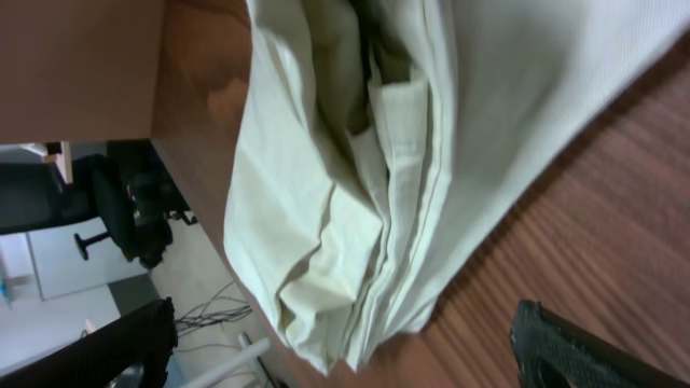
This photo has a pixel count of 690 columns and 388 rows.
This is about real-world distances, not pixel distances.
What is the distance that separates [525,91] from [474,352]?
0.483ft

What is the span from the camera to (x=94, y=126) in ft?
1.36

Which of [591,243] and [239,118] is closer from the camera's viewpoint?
[591,243]

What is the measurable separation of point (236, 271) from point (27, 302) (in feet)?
11.52

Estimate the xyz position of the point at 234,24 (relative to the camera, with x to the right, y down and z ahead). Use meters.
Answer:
(-0.093, -0.142, 0.290)

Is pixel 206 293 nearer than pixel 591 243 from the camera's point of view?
No

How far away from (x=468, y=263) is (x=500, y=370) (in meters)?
0.06

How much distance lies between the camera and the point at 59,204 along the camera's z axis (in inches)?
79.27

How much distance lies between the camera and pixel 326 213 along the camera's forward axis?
0.18m

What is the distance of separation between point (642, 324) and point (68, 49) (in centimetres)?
48.9

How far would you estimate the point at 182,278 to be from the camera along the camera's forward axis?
2.71m

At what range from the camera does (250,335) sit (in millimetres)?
2012

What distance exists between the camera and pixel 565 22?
0.12 metres

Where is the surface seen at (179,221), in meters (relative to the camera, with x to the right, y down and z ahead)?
(-1.197, 0.189, 2.508)

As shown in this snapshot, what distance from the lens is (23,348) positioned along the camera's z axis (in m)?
2.55

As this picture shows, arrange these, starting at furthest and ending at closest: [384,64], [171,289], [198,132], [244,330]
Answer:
[171,289] → [244,330] → [198,132] → [384,64]

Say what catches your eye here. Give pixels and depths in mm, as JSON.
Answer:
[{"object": "office chair", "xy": [123, 210], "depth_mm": 2071}, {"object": "folded cream garment", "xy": [356, 162], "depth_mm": 131}]

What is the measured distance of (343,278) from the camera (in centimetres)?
18.4
